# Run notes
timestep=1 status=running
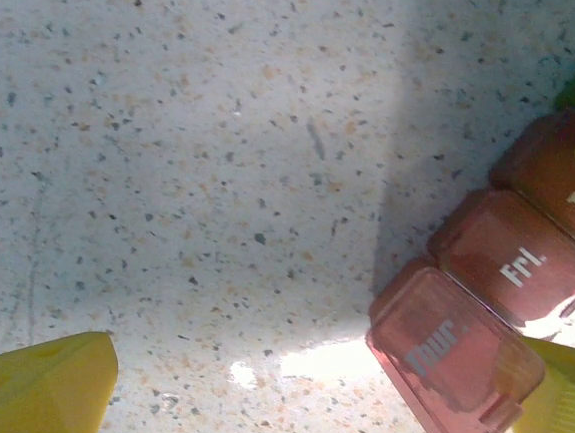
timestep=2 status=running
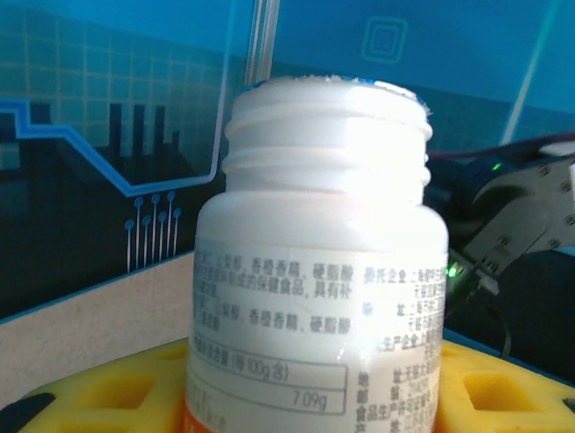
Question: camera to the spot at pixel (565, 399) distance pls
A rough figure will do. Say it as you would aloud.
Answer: Six centimetres

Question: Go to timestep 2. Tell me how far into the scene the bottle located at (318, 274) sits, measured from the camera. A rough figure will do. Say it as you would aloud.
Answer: Five centimetres

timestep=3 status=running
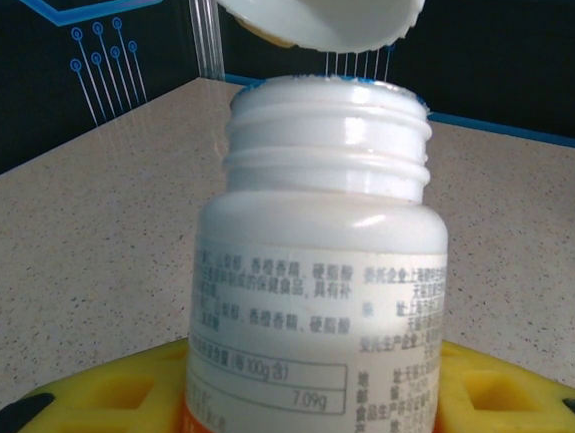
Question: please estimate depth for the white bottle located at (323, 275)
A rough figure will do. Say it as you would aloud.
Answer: Five centimetres

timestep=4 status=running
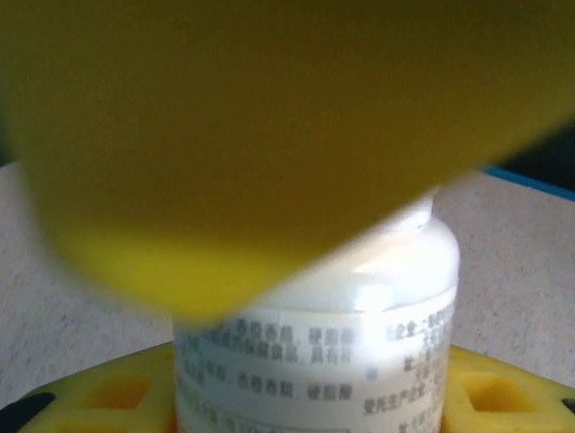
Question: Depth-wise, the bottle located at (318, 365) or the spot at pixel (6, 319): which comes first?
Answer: The bottle located at (318, 365)

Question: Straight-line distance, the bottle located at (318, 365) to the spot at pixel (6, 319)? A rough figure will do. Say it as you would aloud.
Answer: Thirty-four centimetres

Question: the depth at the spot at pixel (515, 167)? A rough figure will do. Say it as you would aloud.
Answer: Fifty-nine centimetres

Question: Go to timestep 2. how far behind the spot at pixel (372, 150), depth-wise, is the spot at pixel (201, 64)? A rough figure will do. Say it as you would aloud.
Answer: Sixty-six centimetres

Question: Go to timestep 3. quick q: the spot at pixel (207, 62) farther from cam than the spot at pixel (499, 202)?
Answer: Yes

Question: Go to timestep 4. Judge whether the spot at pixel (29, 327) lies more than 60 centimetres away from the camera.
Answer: No

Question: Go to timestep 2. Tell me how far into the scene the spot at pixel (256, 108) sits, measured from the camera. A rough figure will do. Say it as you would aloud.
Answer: Six centimetres

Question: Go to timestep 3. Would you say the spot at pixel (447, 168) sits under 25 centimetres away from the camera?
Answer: No

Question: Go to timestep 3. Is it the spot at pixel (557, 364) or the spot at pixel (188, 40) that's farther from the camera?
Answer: The spot at pixel (188, 40)

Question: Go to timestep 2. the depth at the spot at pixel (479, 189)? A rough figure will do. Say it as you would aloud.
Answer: Twenty-five centimetres

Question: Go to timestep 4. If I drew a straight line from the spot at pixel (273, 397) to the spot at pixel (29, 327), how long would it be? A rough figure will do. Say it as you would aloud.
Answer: Thirty-two centimetres

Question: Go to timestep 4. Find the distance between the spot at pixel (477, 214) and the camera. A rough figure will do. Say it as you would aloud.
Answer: Forty-eight centimetres

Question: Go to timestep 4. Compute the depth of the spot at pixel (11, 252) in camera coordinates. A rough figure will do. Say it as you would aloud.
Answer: Thirty-six centimetres

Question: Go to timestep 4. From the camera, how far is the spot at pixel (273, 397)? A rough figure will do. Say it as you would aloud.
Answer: Five centimetres

